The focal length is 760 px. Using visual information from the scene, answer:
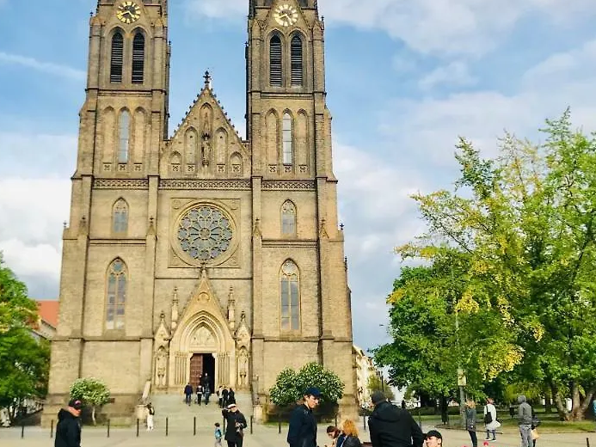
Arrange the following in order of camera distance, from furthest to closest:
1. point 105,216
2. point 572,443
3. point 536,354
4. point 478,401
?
1. point 478,401
2. point 105,216
3. point 536,354
4. point 572,443

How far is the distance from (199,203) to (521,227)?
2275 cm

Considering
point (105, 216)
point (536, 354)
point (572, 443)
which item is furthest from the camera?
point (105, 216)

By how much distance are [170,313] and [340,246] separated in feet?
36.6

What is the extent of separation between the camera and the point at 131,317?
45.4 metres

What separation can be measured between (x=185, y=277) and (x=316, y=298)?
8209 millimetres

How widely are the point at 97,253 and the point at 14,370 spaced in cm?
969

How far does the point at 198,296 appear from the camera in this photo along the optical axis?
152 ft

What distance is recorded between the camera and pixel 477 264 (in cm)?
3172

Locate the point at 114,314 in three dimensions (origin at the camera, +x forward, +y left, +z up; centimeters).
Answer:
(4562, 1102, -543)

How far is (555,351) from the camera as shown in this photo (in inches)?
1185

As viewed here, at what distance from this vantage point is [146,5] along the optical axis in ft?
167

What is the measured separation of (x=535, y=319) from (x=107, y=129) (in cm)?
2950

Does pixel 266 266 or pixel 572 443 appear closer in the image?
pixel 572 443

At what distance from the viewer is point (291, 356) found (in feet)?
151

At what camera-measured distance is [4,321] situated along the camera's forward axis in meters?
46.3

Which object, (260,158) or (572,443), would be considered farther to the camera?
(260,158)

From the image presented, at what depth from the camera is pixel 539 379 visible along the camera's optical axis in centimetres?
3134

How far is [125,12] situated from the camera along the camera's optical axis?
1975 inches

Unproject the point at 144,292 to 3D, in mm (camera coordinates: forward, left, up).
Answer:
(45683, 9218, -4144)

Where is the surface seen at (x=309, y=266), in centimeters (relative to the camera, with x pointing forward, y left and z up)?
(4766, -66, -266)

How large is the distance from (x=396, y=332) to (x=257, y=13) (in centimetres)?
2540
